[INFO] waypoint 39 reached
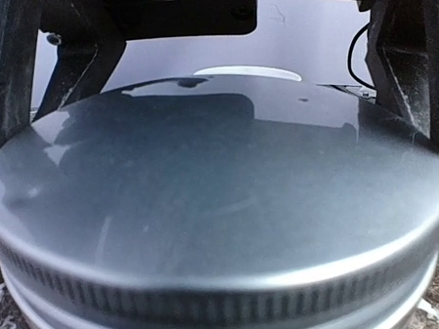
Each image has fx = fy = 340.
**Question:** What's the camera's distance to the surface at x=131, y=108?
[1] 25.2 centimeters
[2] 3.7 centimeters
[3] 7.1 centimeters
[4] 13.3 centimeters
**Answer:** [3] 7.1 centimeters

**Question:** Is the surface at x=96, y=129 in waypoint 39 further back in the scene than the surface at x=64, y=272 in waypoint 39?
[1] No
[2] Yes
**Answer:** [2] Yes

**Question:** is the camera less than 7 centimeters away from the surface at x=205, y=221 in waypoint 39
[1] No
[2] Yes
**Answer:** [2] Yes

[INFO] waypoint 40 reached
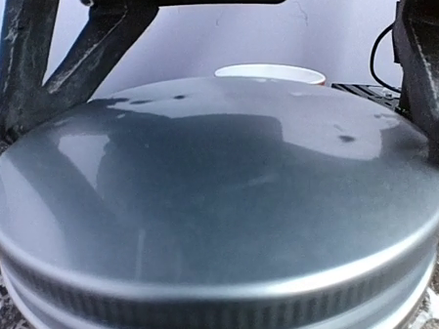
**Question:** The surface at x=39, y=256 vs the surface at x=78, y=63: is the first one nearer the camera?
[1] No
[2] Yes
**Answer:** [2] Yes

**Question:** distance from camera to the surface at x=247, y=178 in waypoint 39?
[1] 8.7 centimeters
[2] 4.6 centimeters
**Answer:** [2] 4.6 centimeters

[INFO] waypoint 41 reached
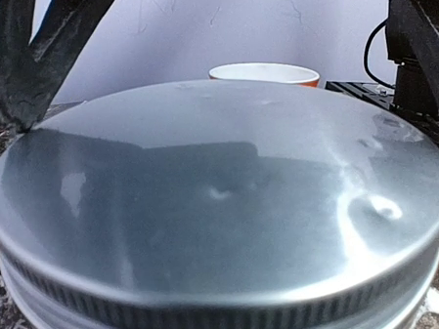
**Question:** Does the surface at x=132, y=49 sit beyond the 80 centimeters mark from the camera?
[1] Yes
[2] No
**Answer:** [2] No

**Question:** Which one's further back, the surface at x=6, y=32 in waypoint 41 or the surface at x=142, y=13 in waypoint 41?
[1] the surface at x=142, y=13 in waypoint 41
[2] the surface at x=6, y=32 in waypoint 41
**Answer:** [1] the surface at x=142, y=13 in waypoint 41

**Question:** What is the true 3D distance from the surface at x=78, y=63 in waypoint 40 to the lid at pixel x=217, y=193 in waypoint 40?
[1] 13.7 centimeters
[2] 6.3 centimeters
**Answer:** [2] 6.3 centimeters

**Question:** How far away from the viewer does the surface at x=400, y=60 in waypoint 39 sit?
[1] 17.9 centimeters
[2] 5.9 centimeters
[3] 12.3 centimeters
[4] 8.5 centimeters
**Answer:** [4] 8.5 centimeters

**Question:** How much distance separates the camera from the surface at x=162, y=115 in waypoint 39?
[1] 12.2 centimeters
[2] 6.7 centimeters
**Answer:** [2] 6.7 centimeters

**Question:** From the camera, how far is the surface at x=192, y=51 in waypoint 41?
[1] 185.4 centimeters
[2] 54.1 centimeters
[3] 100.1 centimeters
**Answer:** [2] 54.1 centimeters

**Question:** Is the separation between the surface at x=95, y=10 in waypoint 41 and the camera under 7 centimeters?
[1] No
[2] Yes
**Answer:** [1] No

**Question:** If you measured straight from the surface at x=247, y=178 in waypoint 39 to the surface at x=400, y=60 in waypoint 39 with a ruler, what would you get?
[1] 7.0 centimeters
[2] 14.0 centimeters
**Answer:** [1] 7.0 centimeters

